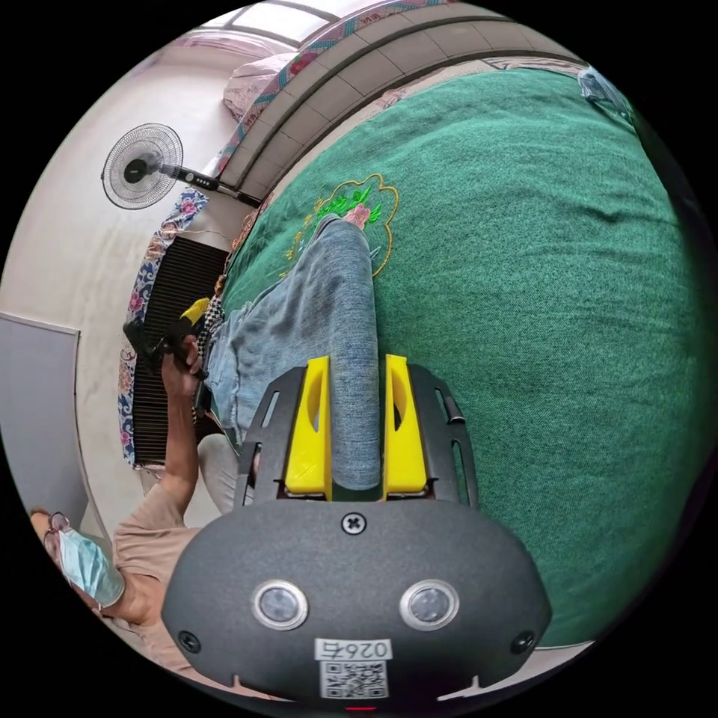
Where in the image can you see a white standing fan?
(142, 165)

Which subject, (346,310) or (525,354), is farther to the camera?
(346,310)

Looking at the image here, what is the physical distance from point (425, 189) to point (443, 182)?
2.2 centimetres

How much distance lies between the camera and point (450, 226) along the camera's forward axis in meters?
0.16

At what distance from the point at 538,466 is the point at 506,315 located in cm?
10.5

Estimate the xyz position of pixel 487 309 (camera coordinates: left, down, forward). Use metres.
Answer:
(-0.092, -0.041, 0.137)

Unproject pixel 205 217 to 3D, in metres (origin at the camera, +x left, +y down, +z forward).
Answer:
(1.120, -1.050, 1.029)

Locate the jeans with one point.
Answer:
(298, 321)

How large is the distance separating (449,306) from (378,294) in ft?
0.28

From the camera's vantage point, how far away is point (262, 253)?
0.61 meters

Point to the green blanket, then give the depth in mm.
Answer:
(538, 298), 110 mm

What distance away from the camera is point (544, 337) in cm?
10.6

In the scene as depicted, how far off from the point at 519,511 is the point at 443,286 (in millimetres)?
183

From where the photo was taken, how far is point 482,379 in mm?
137

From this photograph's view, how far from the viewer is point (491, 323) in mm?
134

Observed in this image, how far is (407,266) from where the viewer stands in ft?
0.63

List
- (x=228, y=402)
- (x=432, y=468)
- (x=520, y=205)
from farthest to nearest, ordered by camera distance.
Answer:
1. (x=228, y=402)
2. (x=520, y=205)
3. (x=432, y=468)

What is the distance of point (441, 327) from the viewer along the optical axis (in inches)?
6.43

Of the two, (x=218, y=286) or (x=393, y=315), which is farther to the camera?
(x=218, y=286)

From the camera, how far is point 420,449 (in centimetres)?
7.1
